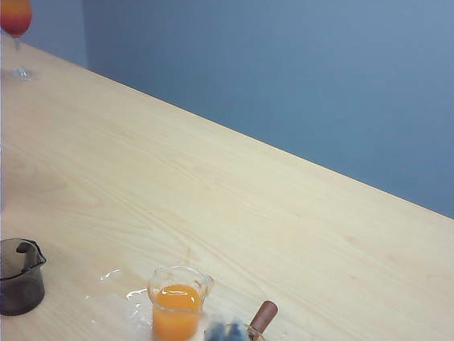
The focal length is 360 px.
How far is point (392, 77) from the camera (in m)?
1.077
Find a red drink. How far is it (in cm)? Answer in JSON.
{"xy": [16, 18], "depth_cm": 78.4}
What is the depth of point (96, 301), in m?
0.416
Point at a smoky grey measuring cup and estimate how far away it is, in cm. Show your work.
Position in the image: (18, 273)
Edges: (23, 239), (23, 314)
Apparent span = 314 − 239 = 75 px
Physical span ≈ 8.1 cm
Distance from the camera = focal length × physical span / apparent span = 360 × 8.1 / 75 = 38.9 cm
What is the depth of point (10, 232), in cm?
47.7
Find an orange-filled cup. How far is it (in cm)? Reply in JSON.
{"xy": [177, 306], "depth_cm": 38.0}
